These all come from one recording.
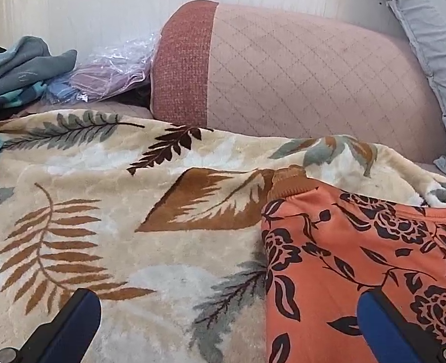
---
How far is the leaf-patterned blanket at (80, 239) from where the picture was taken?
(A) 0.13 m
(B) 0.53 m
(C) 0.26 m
C
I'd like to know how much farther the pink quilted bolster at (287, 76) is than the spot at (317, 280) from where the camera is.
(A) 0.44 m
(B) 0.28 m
B
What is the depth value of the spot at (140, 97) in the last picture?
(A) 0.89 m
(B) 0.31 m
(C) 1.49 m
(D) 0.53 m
D
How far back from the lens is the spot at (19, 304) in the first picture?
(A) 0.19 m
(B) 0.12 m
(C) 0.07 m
A
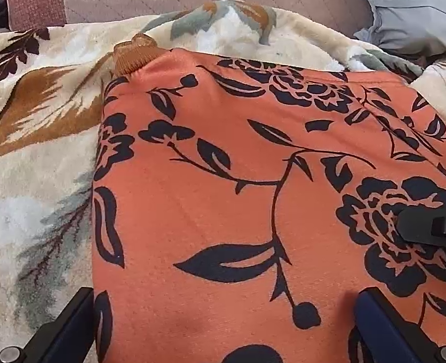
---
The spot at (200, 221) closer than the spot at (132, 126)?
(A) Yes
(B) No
A
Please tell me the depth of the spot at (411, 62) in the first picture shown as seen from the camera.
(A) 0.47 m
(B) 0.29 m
A
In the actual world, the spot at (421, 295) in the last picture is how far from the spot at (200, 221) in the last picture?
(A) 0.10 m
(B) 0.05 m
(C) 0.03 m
A
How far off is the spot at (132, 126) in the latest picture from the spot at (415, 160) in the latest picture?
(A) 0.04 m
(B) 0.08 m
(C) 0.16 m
C
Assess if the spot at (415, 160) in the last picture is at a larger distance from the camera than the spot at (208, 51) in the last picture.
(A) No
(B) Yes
A
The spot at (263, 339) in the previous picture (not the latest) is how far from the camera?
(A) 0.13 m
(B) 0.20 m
B
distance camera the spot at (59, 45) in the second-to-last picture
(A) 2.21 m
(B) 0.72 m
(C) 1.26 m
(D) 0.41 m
B
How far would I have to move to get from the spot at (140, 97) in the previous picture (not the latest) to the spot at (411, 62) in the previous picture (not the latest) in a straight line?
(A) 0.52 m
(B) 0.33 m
A
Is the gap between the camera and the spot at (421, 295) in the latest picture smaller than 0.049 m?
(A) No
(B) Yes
A
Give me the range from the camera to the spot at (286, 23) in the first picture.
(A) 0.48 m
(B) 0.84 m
A
